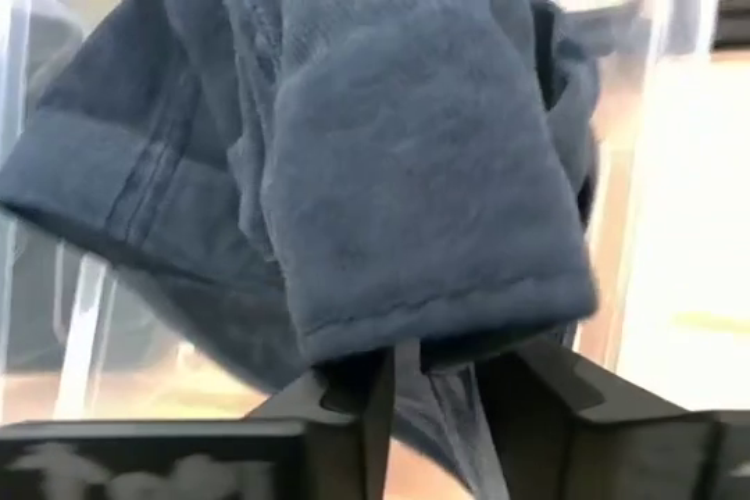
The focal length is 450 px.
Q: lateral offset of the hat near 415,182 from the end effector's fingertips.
0.8 cm to the left or so.

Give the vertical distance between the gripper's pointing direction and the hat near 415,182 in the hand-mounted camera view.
3.9 cm up in the tool frame.

